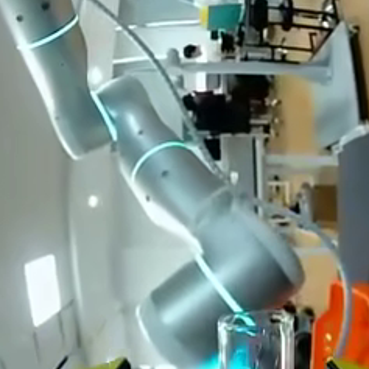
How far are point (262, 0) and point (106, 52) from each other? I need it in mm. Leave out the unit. 3324
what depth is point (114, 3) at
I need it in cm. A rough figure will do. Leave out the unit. 524
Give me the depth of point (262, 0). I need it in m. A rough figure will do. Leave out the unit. 2.42
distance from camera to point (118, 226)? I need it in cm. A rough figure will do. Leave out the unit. 512
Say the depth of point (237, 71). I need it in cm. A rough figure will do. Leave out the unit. 222
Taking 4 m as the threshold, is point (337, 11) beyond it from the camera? No
